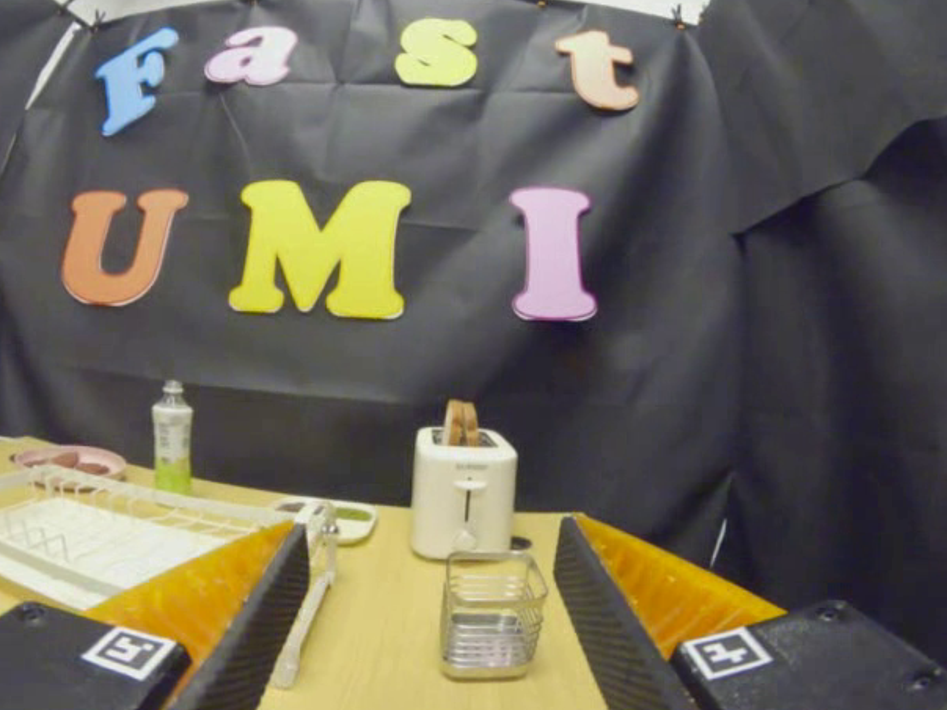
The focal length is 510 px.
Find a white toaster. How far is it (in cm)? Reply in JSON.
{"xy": [464, 478], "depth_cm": 56.4}
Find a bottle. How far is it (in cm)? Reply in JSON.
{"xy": [170, 410], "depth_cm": 64.3}
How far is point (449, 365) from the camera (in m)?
0.937
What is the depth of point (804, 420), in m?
0.680
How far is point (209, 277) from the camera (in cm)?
93.8
